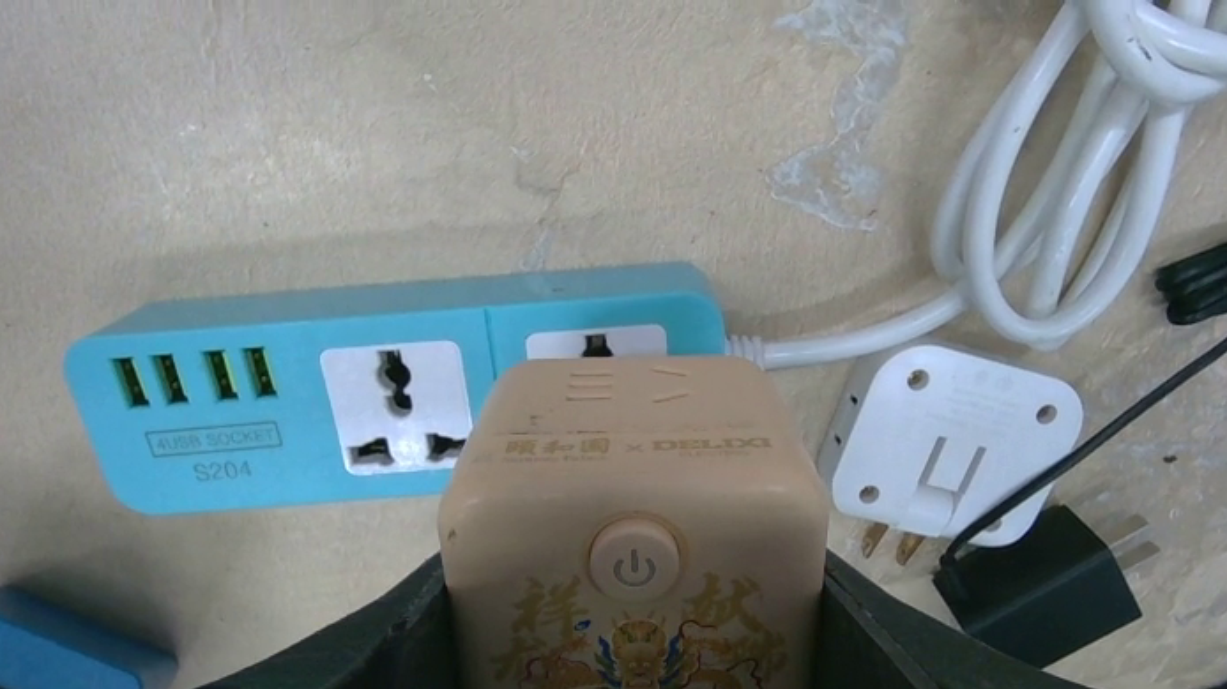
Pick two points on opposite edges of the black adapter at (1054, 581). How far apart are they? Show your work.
True size ~ 3.9 cm
Opposite edges: (1029, 532), (1086, 644)
Size in the image = sqrt((1086 - 1029)**2 + (644 - 532)**2) = 126 px
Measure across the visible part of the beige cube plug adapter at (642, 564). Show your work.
True size ~ 5.5 cm
Opposite edges: (445, 568), (823, 562)
Size in the image = sqrt((823 - 445)**2 + (568 - 562)**2) = 378 px
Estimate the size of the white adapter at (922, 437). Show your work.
True size ~ 6.1 cm
Opposite edges: (837, 413), (1039, 472)
Size in the image = sqrt((1039 - 837)**2 + (472 - 413)**2) = 210 px
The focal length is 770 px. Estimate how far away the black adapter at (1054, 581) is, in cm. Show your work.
Depth = focal length * true size / size in the image = 770 * 3.9 / 126 = 23.8 cm
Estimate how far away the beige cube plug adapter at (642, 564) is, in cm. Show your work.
Depth = focal length * true size / size in the image = 770 * 5.5 / 378 = 11.2 cm
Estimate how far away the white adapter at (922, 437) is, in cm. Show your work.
Depth = focal length * true size / size in the image = 770 * 6.1 / 210 = 22.4 cm
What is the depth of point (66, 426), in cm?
21.7
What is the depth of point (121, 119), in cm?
18.6
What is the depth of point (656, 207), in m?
0.202
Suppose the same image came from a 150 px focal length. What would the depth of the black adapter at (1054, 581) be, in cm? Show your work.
Depth = focal length * true size / size in the image = 150 * 3.9 / 126 = 4.6 cm
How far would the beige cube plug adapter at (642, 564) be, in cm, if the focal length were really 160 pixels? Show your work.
Depth = focal length * true size / size in the image = 160 * 5.5 / 378 = 2.3 cm
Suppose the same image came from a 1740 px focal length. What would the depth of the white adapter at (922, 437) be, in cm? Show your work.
Depth = focal length * true size / size in the image = 1740 * 6.1 / 210 = 50.5 cm
